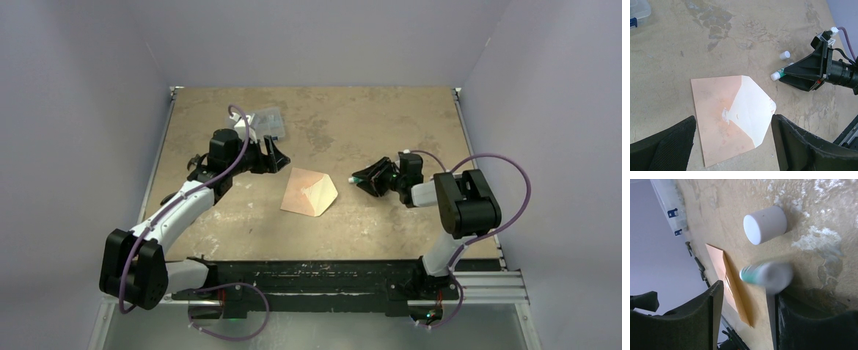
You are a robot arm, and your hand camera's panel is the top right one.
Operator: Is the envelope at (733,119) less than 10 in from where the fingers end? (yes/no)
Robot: yes
